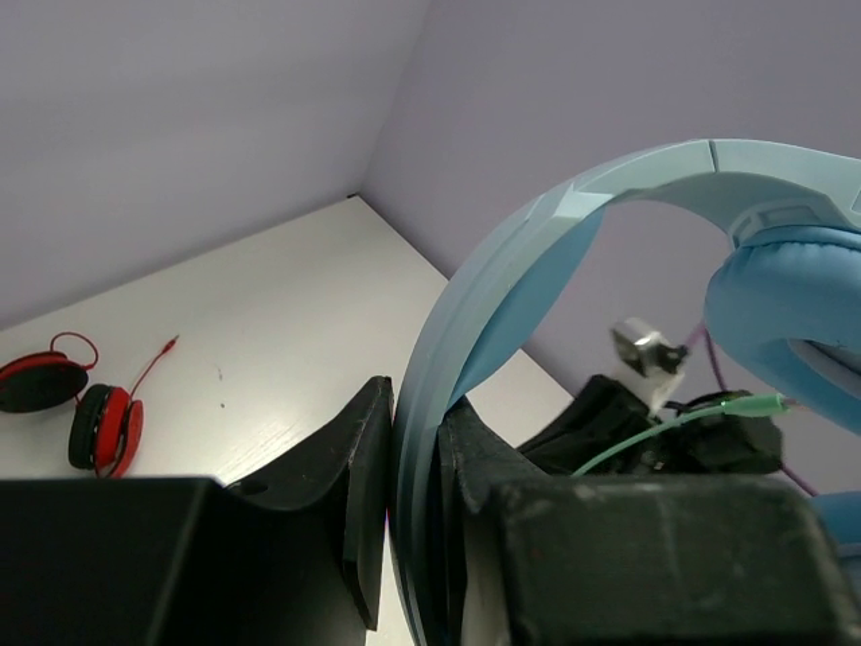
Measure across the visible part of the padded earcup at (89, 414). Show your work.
Physical size ≈ 8.4 cm
Edges: (77, 468), (96, 385)
Size in pixels = √((96 − 77)² + (468 − 385)²) = 85 px
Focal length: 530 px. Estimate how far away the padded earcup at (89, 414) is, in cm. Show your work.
Depth = focal length × physical size / size in pixels = 530 × 8.4 / 85 = 52.4 cm
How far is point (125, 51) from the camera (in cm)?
50.1
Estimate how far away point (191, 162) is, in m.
0.661
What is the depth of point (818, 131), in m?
0.592
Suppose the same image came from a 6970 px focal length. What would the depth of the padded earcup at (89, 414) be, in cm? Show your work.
Depth = focal length × physical size / size in pixels = 6970 × 8.4 / 85 = 688.8 cm
